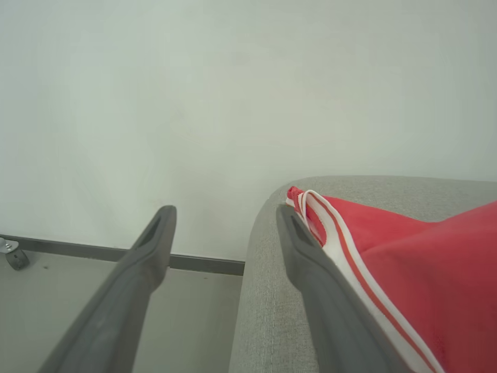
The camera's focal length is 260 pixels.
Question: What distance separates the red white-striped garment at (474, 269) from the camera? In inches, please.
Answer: 4.3 inches

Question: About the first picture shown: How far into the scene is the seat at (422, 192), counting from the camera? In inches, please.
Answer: 13.3 inches

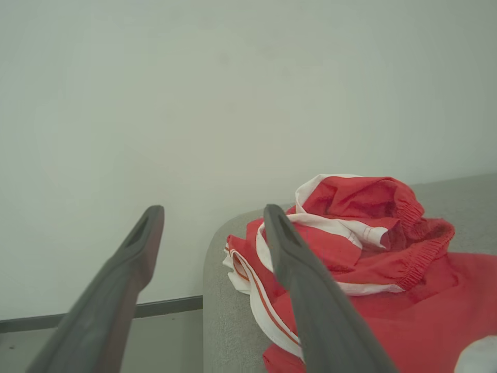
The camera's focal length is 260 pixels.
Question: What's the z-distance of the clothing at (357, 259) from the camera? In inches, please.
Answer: 9.9 inches

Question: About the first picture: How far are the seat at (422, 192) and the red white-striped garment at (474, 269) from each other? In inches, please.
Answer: 10.3 inches

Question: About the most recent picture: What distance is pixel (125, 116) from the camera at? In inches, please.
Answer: 17.4 inches

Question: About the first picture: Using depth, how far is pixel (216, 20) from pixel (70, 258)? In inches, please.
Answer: 28.8 inches

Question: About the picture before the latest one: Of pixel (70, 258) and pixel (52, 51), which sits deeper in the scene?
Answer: Pixel (70, 258)

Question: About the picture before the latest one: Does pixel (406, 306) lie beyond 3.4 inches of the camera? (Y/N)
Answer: Y

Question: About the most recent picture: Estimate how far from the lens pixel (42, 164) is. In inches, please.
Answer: 17.9 inches

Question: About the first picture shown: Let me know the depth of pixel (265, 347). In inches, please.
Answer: 7.6 inches

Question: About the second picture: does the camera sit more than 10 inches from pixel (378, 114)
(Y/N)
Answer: Y

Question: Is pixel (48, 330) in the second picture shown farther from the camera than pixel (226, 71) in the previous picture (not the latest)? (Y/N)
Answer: Y

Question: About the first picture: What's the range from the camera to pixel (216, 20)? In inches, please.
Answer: 14.9 inches

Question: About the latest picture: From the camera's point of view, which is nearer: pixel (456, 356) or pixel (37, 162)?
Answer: Pixel (456, 356)

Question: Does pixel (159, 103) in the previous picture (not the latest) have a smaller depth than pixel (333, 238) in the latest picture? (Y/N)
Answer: N

